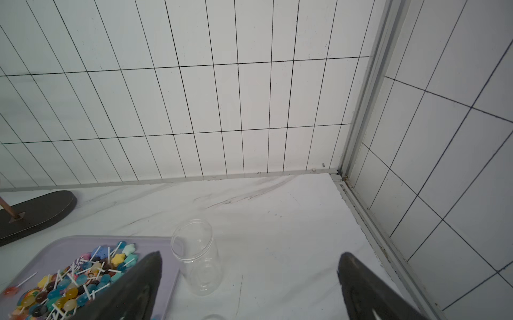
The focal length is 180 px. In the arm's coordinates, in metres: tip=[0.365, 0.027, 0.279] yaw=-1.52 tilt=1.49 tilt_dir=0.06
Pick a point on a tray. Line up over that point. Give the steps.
Tray: at (155, 246)
Where the gripper would land: below the image
Gap right in the image ≈ -0.217 m
Gap up in the image ≈ 0.185 m
Image right, in the arm's axes = (cos(yaw), sin(yaw)) = (cos(-1.52), sin(-1.52)) = (0.051, -0.999)
Image up, in the arm's axes = (-sin(yaw), cos(yaw)) = (0.999, 0.051)
Move = gap right * image right + gap up * image up = -0.217 * (0.051, -0.999) + 0.185 * (0.999, 0.051) = (0.174, 0.226) m
Goal = tip + move = (0.365, 0.027) + (0.174, 0.226) = (0.539, 0.253) m
Distance to move = sqrt(0.174^2 + 0.226^2) = 0.285 m
Lined up already (within 0.02 m)? 0.285 >= 0.02, so no
